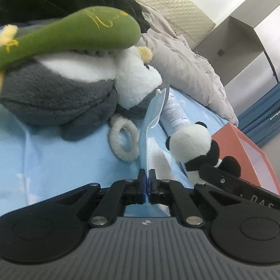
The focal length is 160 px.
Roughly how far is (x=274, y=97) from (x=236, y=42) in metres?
0.963

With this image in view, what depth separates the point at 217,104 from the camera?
0.622 m

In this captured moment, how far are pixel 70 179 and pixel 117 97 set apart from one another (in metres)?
0.128

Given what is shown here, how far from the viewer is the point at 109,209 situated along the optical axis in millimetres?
70

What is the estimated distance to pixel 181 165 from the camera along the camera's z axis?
31.8 centimetres

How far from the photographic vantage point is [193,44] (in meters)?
1.605

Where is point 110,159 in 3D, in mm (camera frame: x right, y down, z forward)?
(-42, 28, 226)

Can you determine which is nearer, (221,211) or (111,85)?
(221,211)

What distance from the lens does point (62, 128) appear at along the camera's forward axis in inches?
7.63

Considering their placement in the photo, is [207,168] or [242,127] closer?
[207,168]

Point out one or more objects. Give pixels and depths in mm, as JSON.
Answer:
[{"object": "grey penguin plush", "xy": [61, 95], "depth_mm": 150}, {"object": "green plush", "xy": [61, 37], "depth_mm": 130}, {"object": "blue face mask", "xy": [151, 121], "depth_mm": 157}, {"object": "bed", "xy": [46, 155], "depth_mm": 168}]

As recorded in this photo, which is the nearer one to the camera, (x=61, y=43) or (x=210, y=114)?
(x=61, y=43)

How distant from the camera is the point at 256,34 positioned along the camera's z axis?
3.497 ft

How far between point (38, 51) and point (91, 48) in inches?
2.54

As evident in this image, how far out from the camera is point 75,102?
0.168 meters

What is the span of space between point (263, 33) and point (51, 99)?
1938 mm

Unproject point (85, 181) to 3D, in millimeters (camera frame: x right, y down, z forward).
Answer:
(-66, 50, 184)

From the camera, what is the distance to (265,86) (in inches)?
65.32
